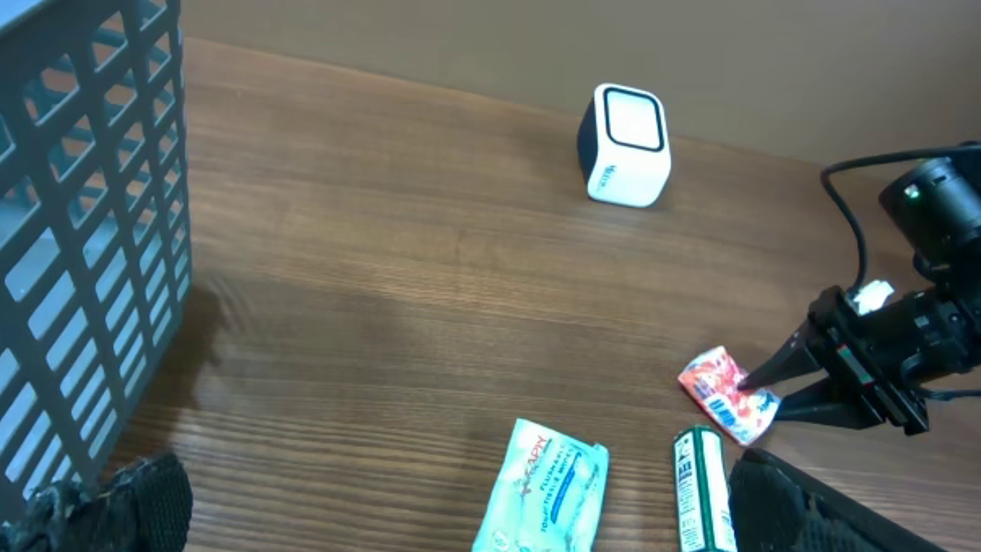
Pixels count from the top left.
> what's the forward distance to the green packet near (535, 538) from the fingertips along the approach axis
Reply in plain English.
Only counting the approach direction, the green packet near (535, 538) is forward of the fingertip plane by 14.6 centimeters.
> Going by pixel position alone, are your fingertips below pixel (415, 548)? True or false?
False.
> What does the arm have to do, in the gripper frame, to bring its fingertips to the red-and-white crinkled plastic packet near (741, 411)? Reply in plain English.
The TCP reaches the red-and-white crinkled plastic packet near (741, 411) after a tool-frame translation of 22.3 centimeters to the right, 19.8 centimeters down and 26.7 centimeters forward.
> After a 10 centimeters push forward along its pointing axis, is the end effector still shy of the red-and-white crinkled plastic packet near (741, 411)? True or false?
true
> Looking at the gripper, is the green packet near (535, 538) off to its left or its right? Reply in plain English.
Relative to my fingers, the green packet near (535, 538) is on my right.
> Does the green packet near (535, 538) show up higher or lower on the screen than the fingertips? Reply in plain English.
The green packet near (535, 538) is lower in the photo.
